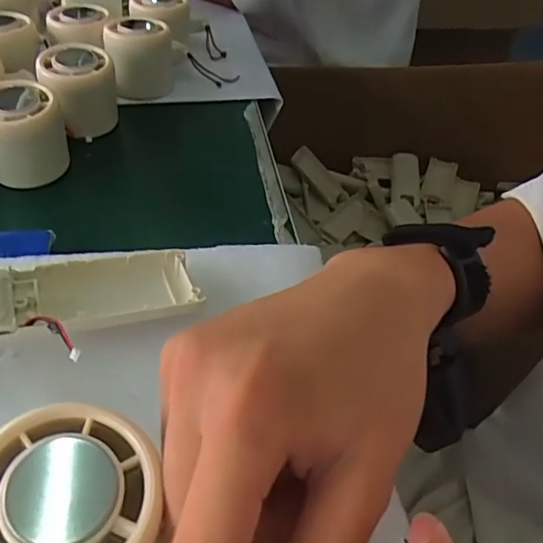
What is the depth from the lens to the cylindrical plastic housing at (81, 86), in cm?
43.6
